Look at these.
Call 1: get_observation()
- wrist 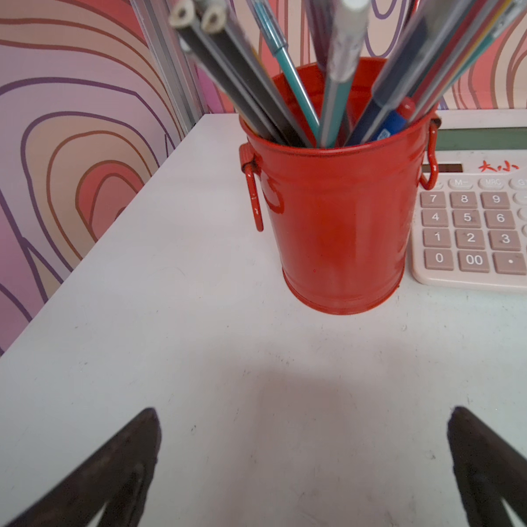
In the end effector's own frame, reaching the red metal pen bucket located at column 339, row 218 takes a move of 2 centimetres right, 4 centimetres up and 7 centimetres forward.
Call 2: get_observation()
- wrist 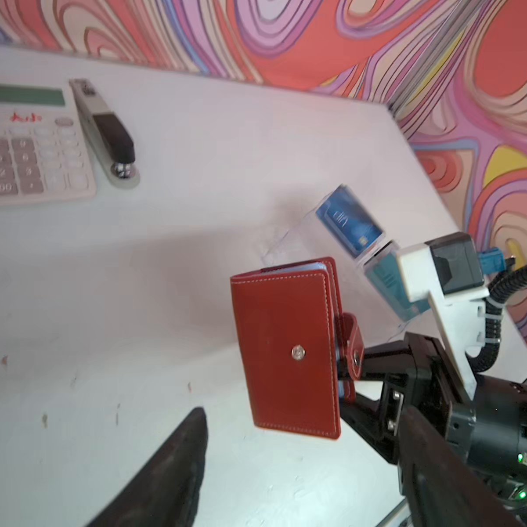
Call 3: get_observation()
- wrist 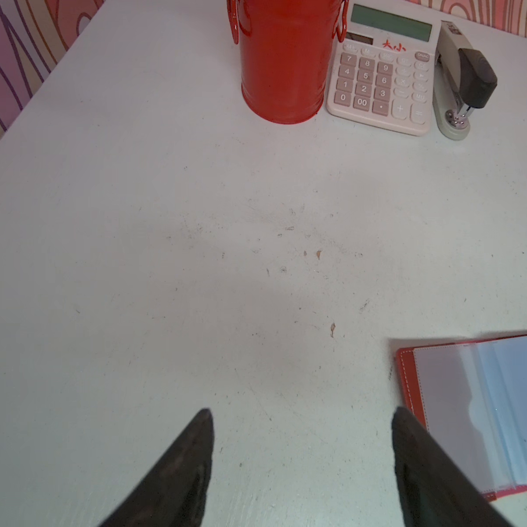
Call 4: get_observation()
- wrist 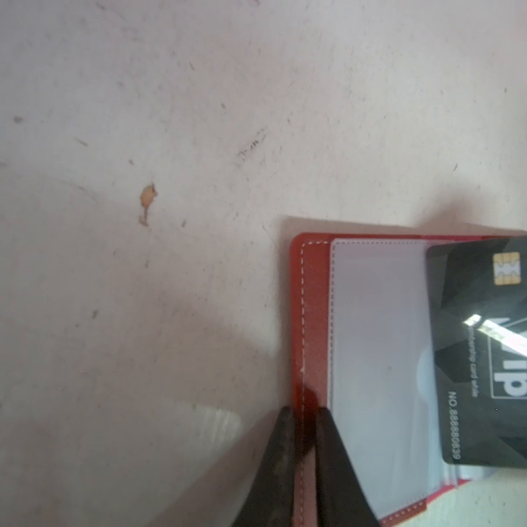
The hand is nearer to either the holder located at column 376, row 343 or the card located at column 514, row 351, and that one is the holder.
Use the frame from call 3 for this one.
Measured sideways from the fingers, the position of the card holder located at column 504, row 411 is 16 centimetres right.
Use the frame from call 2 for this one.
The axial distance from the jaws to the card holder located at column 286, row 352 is 9 centimetres.
